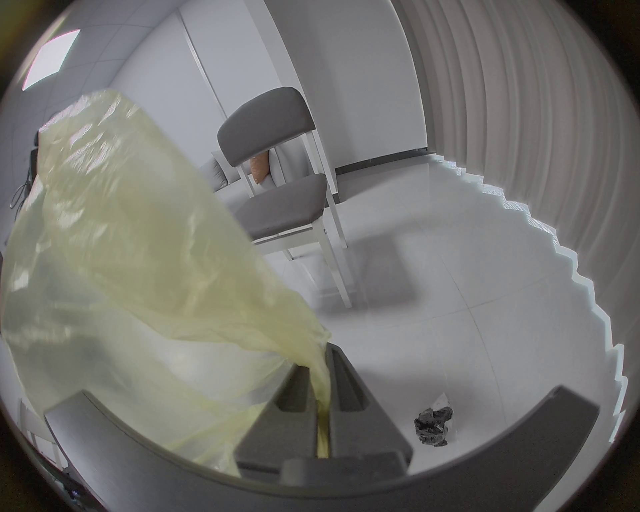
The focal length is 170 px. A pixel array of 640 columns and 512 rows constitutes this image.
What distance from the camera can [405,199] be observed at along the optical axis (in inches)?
43.31

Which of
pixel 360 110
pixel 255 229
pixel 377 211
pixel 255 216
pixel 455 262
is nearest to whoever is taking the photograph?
pixel 255 229

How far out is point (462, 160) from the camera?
1.079 m

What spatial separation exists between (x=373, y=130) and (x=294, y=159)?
1.036 meters

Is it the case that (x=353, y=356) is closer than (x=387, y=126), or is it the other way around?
(x=353, y=356)

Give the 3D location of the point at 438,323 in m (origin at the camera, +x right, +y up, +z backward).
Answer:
(0.407, -0.228, -0.499)

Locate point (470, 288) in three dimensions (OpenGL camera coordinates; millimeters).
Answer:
(583, -121, -529)

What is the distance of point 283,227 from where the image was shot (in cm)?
40.9

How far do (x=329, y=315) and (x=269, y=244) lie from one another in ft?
1.260

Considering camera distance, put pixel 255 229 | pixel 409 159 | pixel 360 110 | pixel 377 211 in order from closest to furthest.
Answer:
pixel 255 229 → pixel 377 211 → pixel 360 110 → pixel 409 159

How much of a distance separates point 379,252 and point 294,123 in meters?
0.675

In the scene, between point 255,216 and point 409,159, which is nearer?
point 255,216

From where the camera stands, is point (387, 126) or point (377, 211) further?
point (387, 126)

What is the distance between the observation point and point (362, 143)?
1.620m

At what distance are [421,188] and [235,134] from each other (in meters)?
1.243

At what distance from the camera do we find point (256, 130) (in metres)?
0.548

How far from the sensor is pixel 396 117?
1.394 meters

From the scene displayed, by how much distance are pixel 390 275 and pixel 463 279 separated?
310 millimetres

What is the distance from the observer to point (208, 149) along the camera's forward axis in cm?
163.0

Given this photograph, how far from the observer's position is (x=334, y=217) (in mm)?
822

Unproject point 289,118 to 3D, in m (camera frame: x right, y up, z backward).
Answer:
(-0.108, 0.500, -0.517)

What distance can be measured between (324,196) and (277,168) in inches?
34.17

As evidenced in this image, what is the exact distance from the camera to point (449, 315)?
0.500 meters
